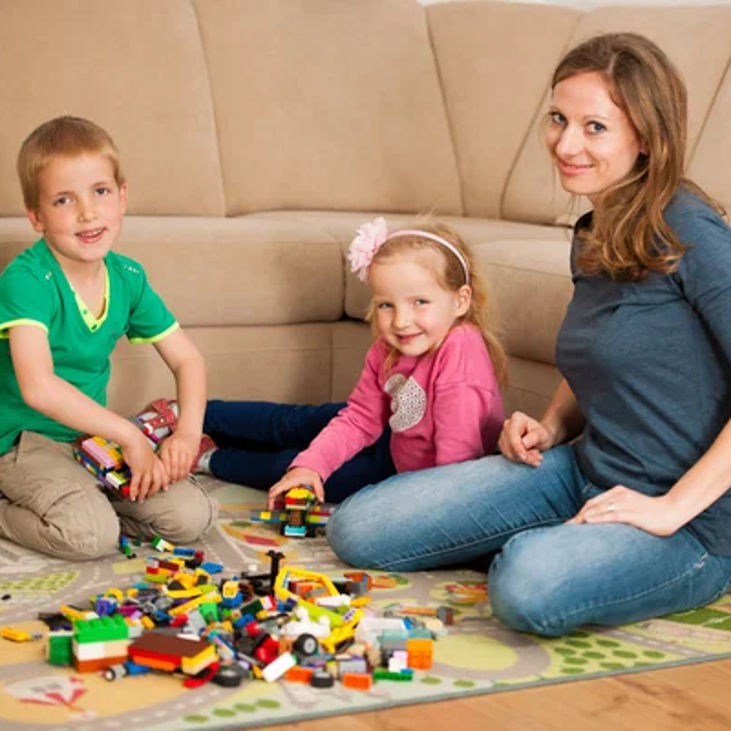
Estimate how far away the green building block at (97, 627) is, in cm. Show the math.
Opposite edges: (73, 632), (129, 626)
Actual size: about 6.8 cm
Size in pixels = sqrt((129 - 73)^2 + (632 - 626)^2) = 56 px
Focal length: about 1360 px
Distance from the camera = focal length * actual size / size in pixels = 1360 * 6.8 / 56 = 165.1 cm
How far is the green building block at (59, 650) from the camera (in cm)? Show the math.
Opposite edges: (59, 631), (59, 666)
Actual size: about 4.3 cm
Size in pixels = 666 - 631 = 35 px
Distance from the camera = focal length * actual size / size in pixels = 1360 * 4.3 / 35 = 167.1 cm
